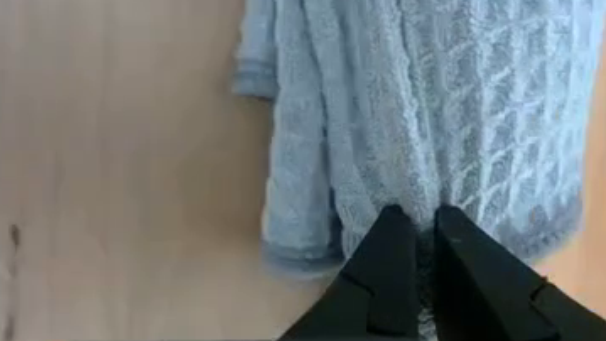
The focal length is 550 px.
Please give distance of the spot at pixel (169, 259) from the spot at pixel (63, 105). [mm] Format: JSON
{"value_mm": 35}
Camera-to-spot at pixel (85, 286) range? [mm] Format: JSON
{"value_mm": 104}
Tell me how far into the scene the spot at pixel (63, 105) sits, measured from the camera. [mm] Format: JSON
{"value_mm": 96}
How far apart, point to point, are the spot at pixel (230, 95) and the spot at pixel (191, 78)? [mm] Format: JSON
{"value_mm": 8}
